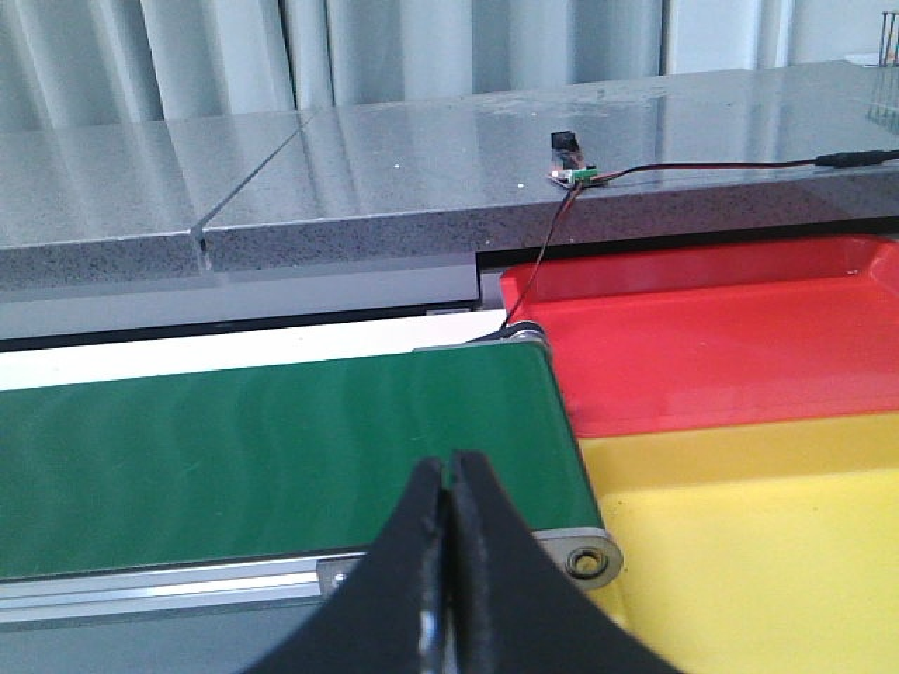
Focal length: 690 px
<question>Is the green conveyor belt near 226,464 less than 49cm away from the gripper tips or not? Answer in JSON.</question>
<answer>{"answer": true}</answer>
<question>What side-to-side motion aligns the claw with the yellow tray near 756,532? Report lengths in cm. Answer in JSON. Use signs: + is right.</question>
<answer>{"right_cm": 14.8}</answer>
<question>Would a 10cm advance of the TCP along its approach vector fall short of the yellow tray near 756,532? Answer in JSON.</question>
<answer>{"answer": true}</answer>
